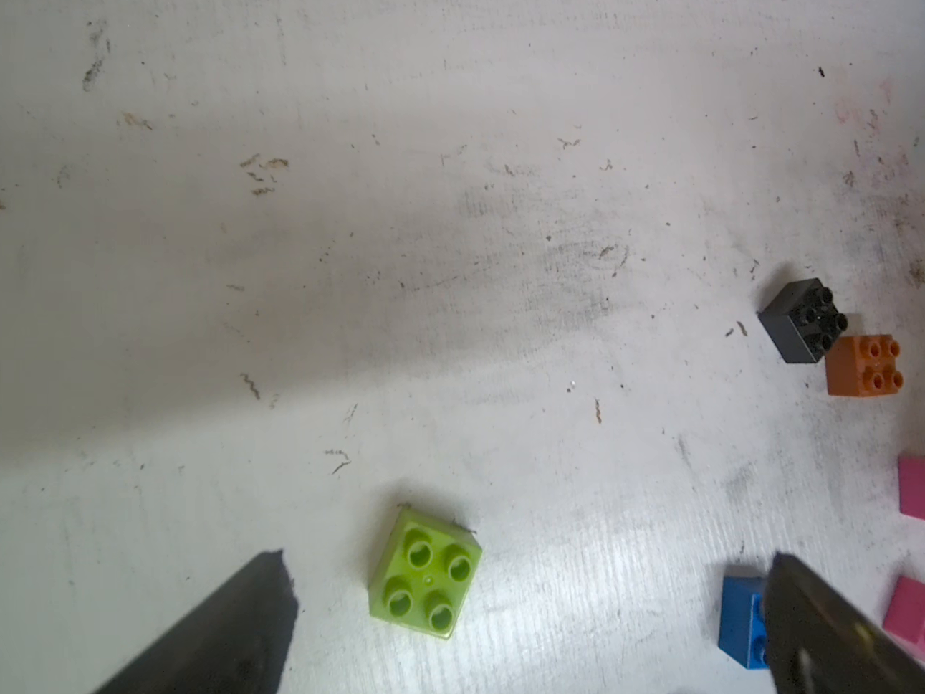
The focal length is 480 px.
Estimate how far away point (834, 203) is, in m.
0.294
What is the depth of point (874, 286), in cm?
30.0
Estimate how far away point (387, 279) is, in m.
0.200
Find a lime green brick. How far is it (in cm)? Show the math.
Position in the image: (427, 573)
Endpoints: (380, 557), (468, 591)
Apparent size = sqrt((468 - 380)^2 + (591 - 557)^2) = 94 px
Actual size: about 3.5 cm
Depth = focal length * actual size / apparent size = 480 * 3.5 / 94 = 17.9 cm
